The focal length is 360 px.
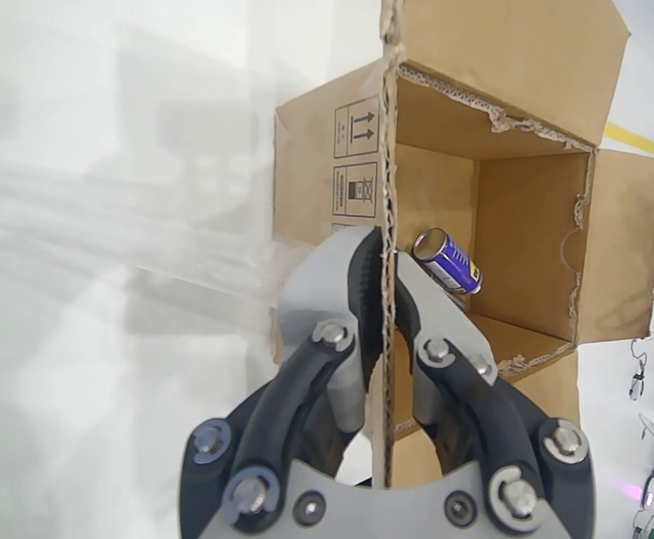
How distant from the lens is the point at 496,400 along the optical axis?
0.238 feet

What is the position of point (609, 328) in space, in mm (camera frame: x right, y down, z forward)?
(346, 75, 393)

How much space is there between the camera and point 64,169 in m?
0.26

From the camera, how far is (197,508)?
69mm

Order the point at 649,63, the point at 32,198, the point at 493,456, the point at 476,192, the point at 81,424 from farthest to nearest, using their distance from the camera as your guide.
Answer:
the point at 649,63
the point at 476,192
the point at 81,424
the point at 32,198
the point at 493,456

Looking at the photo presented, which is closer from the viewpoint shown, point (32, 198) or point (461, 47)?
point (461, 47)

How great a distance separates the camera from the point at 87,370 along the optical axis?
0.949 feet

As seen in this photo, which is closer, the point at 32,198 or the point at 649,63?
the point at 32,198

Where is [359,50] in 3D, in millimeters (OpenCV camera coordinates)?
(32, -228, 359)

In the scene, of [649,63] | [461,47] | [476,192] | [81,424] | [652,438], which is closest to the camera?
[461,47]

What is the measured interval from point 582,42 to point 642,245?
272 mm

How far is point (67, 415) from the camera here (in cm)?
28.6

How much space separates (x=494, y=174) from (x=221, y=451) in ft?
1.54

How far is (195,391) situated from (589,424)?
10.378ft

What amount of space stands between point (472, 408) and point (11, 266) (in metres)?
0.30

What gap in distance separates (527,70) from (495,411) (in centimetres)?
27.5

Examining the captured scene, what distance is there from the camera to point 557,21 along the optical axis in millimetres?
242

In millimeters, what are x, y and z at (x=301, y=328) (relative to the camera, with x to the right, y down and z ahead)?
(-6, 16, 99)

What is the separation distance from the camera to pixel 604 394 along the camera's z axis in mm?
2512

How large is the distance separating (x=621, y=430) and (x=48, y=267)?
4.21 m

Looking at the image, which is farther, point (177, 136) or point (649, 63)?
point (649, 63)

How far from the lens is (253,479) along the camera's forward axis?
65 millimetres

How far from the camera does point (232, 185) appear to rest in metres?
0.32
